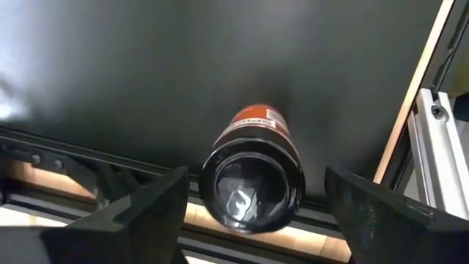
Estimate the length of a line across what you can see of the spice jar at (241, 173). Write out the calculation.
Real size ~ 4.4 cm
Opposite edges: (198, 187), (298, 157)
Size in pixels = sqrt((298 - 198)**2 + (187 - 157)**2) = 104 px
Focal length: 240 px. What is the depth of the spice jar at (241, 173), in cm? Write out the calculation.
Distance = focal length * real size / size in pixels = 240 * 4.4 / 104 = 10.2 cm
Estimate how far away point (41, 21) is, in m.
0.191
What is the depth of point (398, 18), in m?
0.165
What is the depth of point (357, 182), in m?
0.085
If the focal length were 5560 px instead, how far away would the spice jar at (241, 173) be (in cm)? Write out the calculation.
Distance = focal length * real size / size in pixels = 5560 * 4.4 / 104 = 235.2 cm
